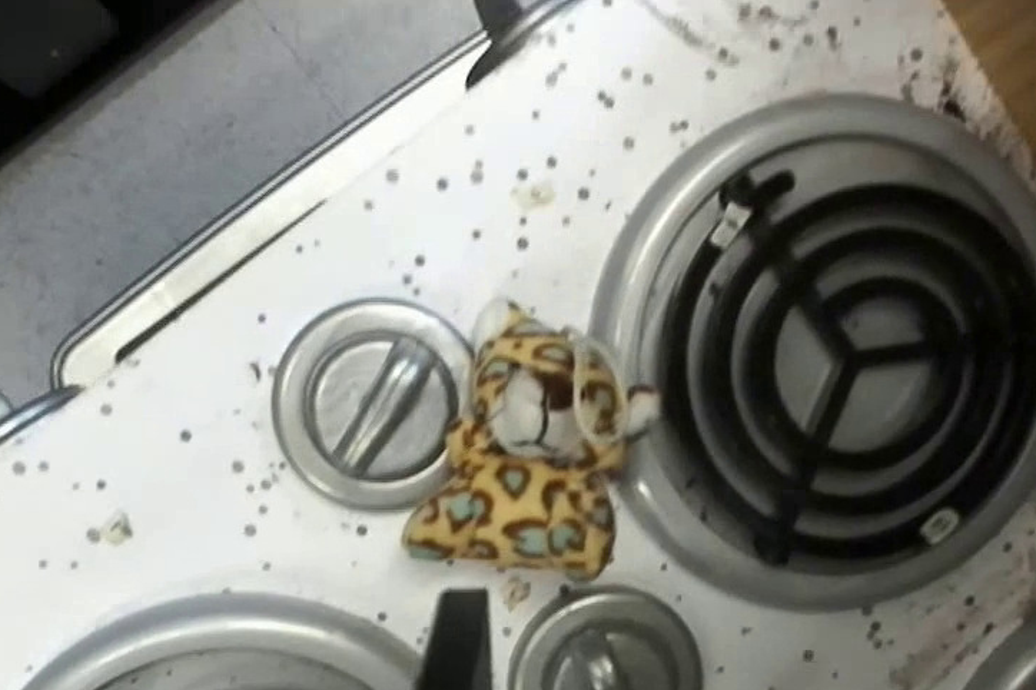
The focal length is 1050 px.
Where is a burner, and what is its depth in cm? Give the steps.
Position in the image: (837, 291)
Opposite edges: (791, 103), (889, 597)
Apparent size = √((889 − 791)² + (597 − 103)²) = 504 px
Physical size ≈ 13.2 cm
Distance from the camera = focal length × physical size ÷ apparent size = 1050 × 13.2 ÷ 504 = 27.5 cm
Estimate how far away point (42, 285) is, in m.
0.79
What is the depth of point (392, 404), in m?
0.26
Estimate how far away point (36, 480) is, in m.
0.26
